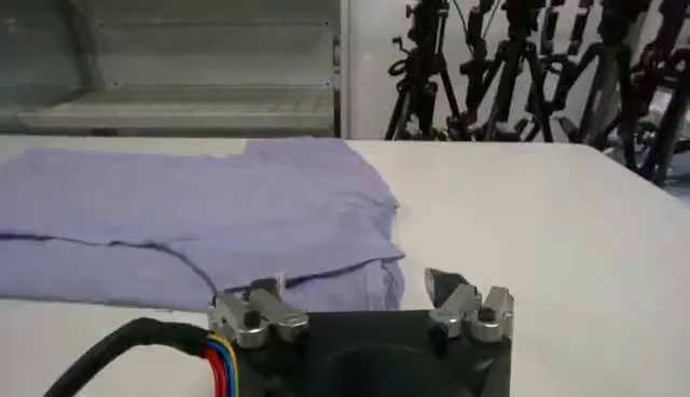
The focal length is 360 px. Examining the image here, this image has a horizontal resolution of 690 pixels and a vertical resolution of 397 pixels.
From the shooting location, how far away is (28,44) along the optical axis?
106.4 cm

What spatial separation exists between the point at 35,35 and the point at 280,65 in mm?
740

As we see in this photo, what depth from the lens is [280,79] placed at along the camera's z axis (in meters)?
1.290

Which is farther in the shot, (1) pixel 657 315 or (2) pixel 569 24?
(2) pixel 569 24

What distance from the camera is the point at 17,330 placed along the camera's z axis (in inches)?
9.86

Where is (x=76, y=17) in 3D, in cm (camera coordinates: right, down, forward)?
(-93.6, -64.2, 121.1)

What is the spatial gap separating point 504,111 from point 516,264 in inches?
35.61

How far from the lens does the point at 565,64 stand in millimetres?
1139

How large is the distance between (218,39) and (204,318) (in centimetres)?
123.2

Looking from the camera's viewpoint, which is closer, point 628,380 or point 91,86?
point 628,380

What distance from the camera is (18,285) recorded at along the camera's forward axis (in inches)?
11.44

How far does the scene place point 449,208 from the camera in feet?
1.314

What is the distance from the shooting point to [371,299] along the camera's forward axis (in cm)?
27.5

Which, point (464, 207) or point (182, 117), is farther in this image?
point (182, 117)

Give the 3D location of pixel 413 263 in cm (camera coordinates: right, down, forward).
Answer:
(5.7, 5.1, 31.6)

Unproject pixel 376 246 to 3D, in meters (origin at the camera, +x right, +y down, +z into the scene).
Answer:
(0.025, 0.038, 0.331)

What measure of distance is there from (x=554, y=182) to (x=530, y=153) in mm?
103

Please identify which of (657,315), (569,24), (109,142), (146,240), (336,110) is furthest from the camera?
(569,24)

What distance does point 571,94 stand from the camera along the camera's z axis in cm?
122.5

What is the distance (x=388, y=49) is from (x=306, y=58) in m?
0.287

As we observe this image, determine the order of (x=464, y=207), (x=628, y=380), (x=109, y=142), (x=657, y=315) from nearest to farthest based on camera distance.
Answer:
(x=628, y=380)
(x=657, y=315)
(x=464, y=207)
(x=109, y=142)

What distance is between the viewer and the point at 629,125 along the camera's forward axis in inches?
42.08

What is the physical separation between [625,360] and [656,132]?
1.156 metres
